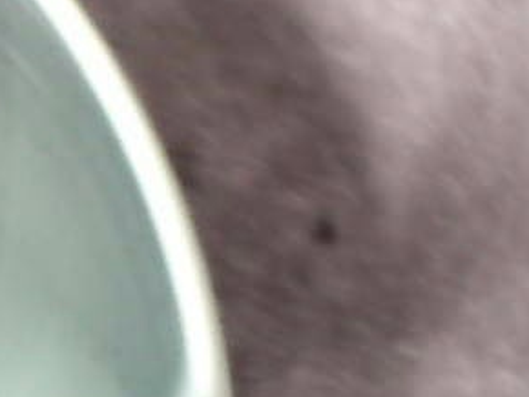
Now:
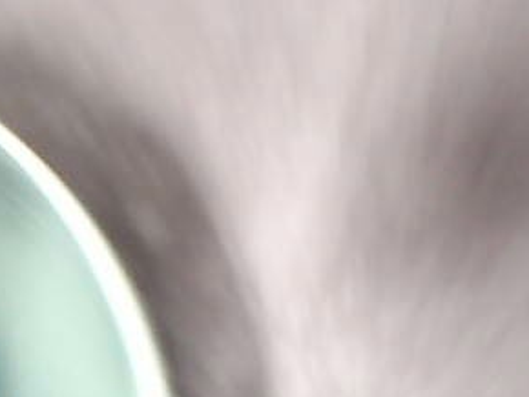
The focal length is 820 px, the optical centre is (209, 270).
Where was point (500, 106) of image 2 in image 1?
out of view
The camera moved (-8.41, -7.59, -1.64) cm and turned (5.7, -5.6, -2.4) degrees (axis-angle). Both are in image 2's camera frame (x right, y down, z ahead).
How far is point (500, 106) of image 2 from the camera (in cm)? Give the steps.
Same point in image 1: out of view, so can't triangulate
Estimated depth ≈ 15.7 cm
